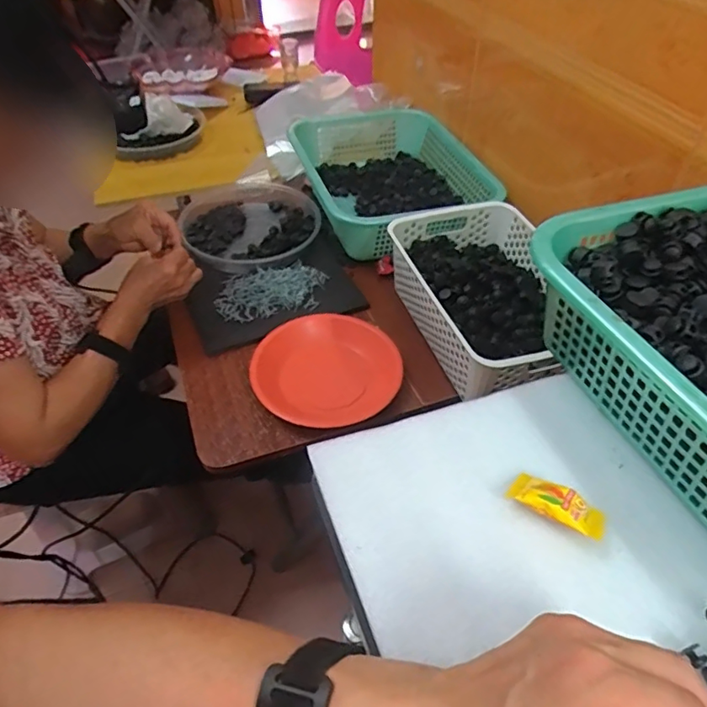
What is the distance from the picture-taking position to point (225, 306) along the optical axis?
2.711 ft

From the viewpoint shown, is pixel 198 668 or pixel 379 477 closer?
pixel 198 668

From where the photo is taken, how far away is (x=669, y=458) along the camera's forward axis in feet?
1.174

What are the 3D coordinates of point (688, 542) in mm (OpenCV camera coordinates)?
(213, 120, 345)

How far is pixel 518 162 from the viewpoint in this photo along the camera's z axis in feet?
3.404

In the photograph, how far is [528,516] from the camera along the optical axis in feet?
1.190

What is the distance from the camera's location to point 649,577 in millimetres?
331

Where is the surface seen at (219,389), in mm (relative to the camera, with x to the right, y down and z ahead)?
(-178, 47, 720)

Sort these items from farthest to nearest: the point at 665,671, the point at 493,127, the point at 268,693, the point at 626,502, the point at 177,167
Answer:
the point at 177,167, the point at 493,127, the point at 626,502, the point at 268,693, the point at 665,671

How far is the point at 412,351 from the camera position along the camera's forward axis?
0.811m

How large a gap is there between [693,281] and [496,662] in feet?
1.064

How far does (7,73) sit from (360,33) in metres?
2.228

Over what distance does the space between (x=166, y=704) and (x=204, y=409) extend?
44.7 centimetres

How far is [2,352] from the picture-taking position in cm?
60.7

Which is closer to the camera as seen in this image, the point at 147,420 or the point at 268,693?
the point at 268,693

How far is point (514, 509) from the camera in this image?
365mm

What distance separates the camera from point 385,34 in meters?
1.320

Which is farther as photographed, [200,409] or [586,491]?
[200,409]

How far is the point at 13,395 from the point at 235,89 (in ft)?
3.650

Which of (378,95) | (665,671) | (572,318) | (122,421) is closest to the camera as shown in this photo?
(665,671)

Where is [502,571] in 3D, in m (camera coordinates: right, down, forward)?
(0.092, 0.134, 0.334)

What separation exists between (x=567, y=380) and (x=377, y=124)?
36.00 inches

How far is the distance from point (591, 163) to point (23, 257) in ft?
3.053
